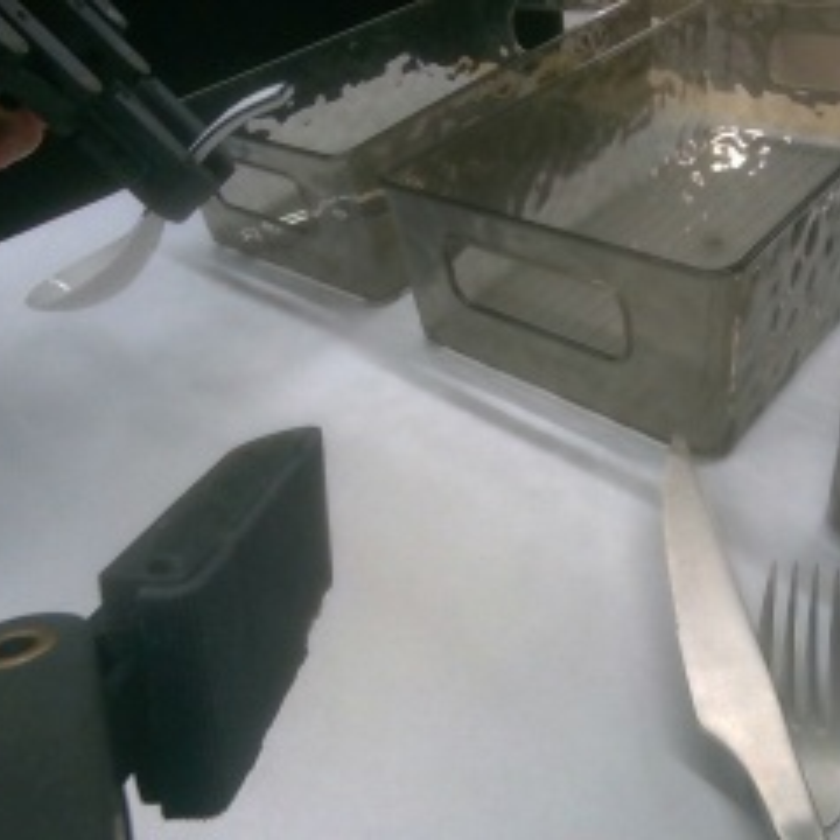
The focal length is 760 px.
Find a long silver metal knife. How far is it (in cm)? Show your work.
Position in the image: (736, 701)
Opposite edges: (685, 663), (754, 637)
Size in the image = √((754 − 685)² + (663 − 637)²) = 74 px
Real size ≈ 1.9 cm
Depth = focal length × real size / size in the image = 760 × 1.9 / 74 = 19.5 cm
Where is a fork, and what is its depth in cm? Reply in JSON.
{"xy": [803, 635], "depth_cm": 21.2}
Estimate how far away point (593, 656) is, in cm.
21.6
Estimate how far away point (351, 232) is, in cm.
34.6
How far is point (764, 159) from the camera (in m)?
0.43
